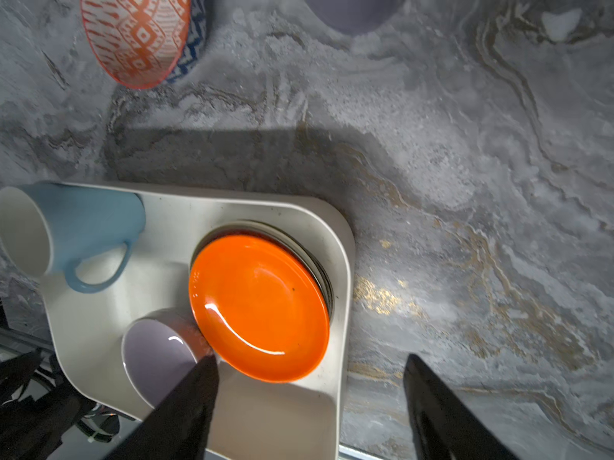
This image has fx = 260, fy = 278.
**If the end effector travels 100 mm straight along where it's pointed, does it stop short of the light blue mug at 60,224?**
Yes

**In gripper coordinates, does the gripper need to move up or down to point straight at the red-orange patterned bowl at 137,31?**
To aim directly at the red-orange patterned bowl at 137,31, the end effector must shift, in its own frame, up.

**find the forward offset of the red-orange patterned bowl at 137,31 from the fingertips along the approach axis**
The approach depth from the fingertips to the red-orange patterned bowl at 137,31 is about 25.2 cm.

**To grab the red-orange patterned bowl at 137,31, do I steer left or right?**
To line up with the red-orange patterned bowl at 137,31, the gripper must shift left.

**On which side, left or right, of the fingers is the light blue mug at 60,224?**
Horizontally, the light blue mug at 60,224 is offset from the gripper to the left.

